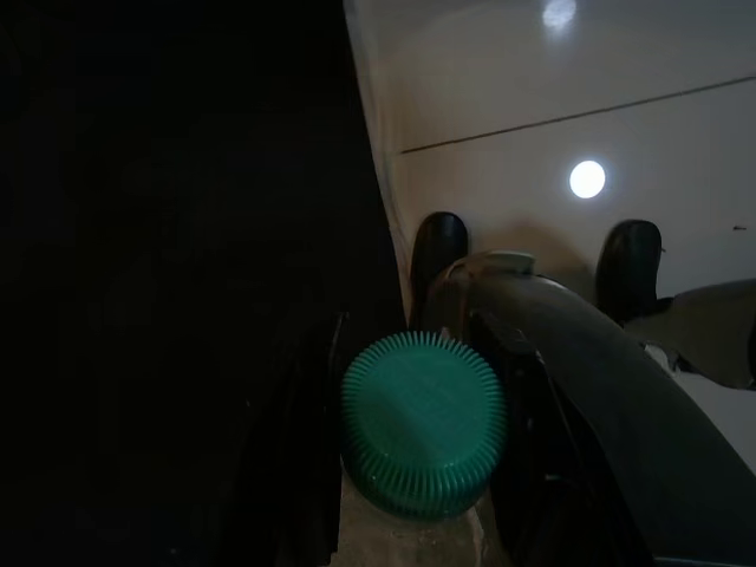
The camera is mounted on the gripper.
(1) How far from the camera would you say the ribbed green cap is?
Solution: 7.7 centimetres
(2) Test: the ribbed green cap width greater than 1.6 centimetres?
Solution: yes
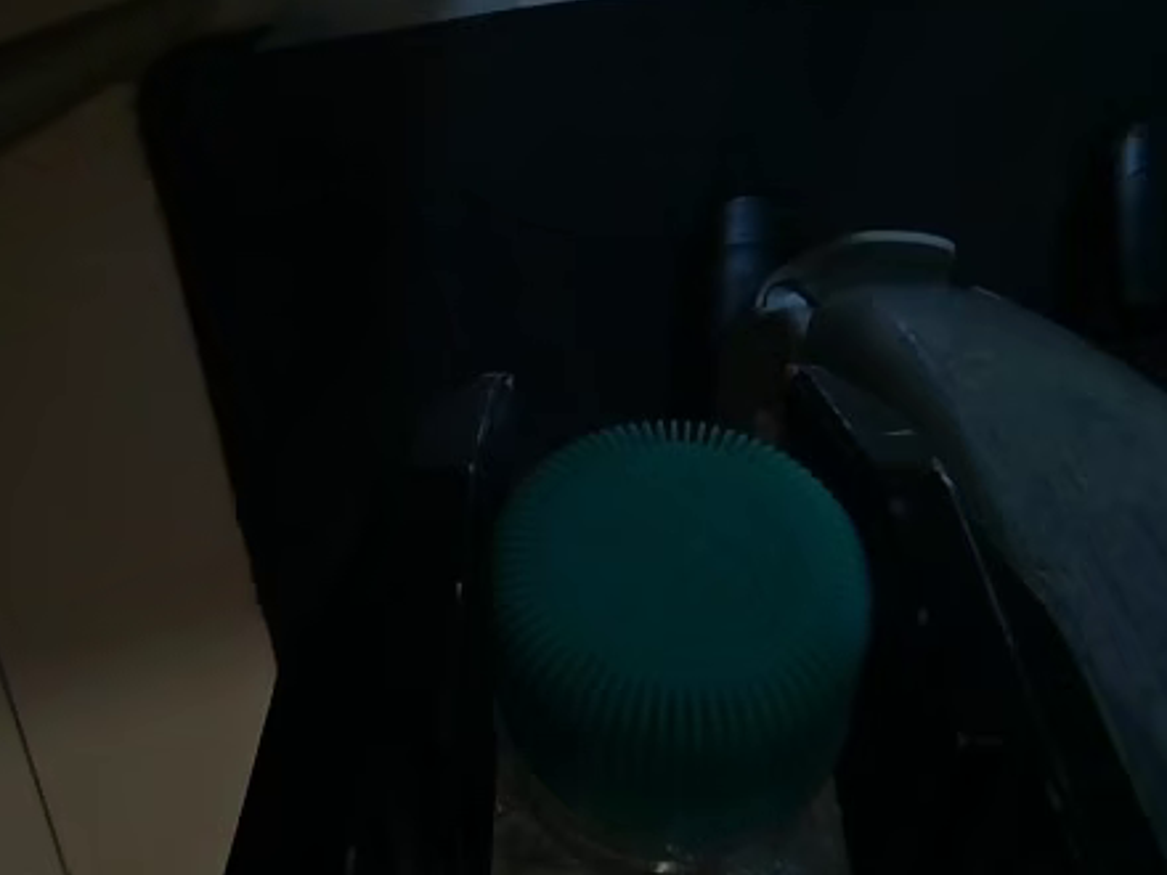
(3) How far from the camera would you say the ribbed teal cap is?
Solution: 7.3 centimetres
(4) Test: the ribbed teal cap width greater than 6 centimetres?
Solution: no
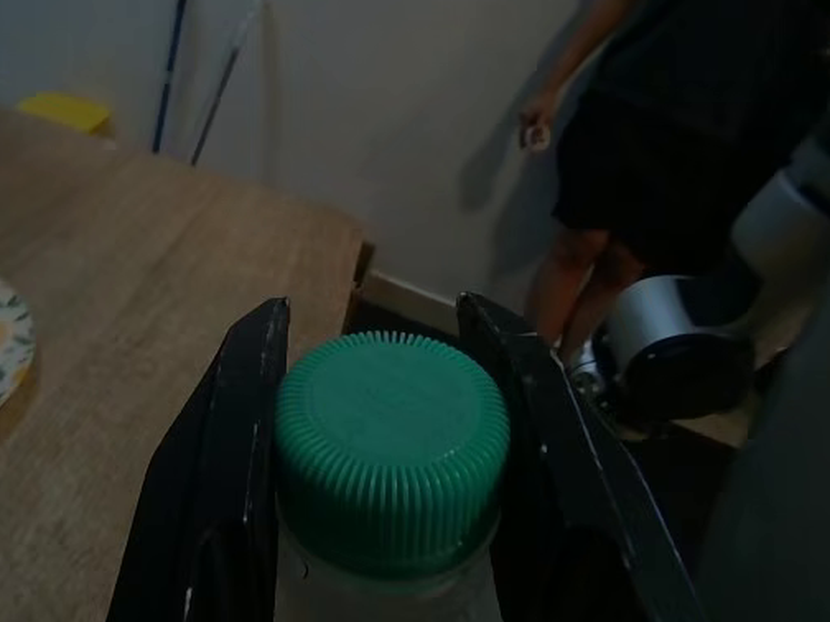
(5) How far from the camera would you say the cap is?
Solution: 7.2 centimetres
(6) Test: the cap width greater than 6 centimetres?
Solution: no
